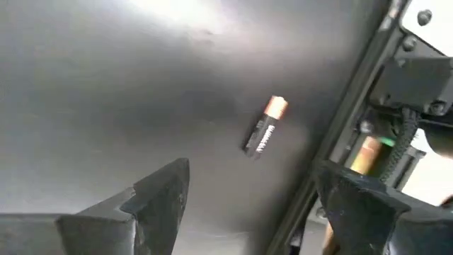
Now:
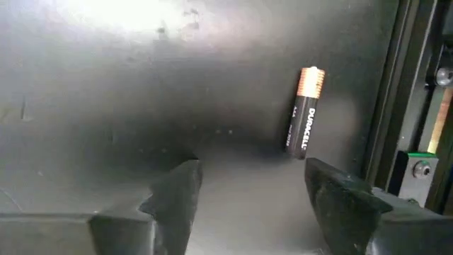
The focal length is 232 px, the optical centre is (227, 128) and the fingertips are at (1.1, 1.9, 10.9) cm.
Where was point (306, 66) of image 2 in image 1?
[275, 95]
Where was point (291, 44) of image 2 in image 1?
[270, 77]
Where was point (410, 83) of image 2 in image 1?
[344, 124]
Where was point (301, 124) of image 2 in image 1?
[261, 134]
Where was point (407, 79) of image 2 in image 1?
[344, 122]
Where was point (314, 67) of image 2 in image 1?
[281, 98]
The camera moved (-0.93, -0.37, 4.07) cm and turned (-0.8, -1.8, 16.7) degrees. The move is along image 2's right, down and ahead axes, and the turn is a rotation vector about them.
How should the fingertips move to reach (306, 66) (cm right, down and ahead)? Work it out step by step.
In image 1: (275, 95)
Lens distortion: small
With the camera's turn undone = (275, 95) rotated by (0.8, 1.8, -16.7) degrees = (271, 78)
Parallax in x = 271 - 306 = -35 px
Pixels from centre = 271 - 227 = 44 px
Depth = (focal length * move right - pixels from centre * move ahead) / parallax = (232 * (-0.93) - 44 * 4.07) / (-35) = (-215.76 - 179.08) / (-35) = -394.84 / (-35) = 11.3 cm
Right of the camera = (x - centre x) * depth / focal length = (306 - 227) * 11.3 / 232 = 3.8 cm
Down from the camera = (y - centre y) * depth / focal length = (66 - 128) * 11.3 / 232 = -3.0 cm
Offset = (right, down, depth) - fingertips = (3.8, -3.0, 11.3) - (1.1, 1.9, 10.9) = (2.7, -4.9, 0.4) cm
Between the fingers? no
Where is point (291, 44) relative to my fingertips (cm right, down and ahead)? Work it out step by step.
In image 1: (270, 77)
Lens distortion: small
With the camera's turn undone = (270, 77) rotated by (0.8, 1.8, -16.7) degrees = (261, 62)
Parallax in x = 261 - 291 = -30 px
Pixels from centre = 261 - 227 = 34 px
Depth = (focal length * move right - pixels from centre * move ahead) / parallax = (232 * (-0.93) - 34 * 4.07) / (-30) = (-215.76 - 138.38) / (-30) = -354.14 / (-30) = 11.8 cm
Right of the camera = (x - centre x) * depth / focal length = (291 - 227) * 11.8 / 232 = 3.3 cm
Down from the camera = (y - centre y) * depth / focal length = (44 - 128) * 11.8 / 232 = -4.3 cm
Offset = (right, down, depth) - fingertips = (3.3, -4.3, 11.8) - (1.1, 1.9, 10.9) = (2.2, -6.2, 0.9) cm
Between the fingers? no
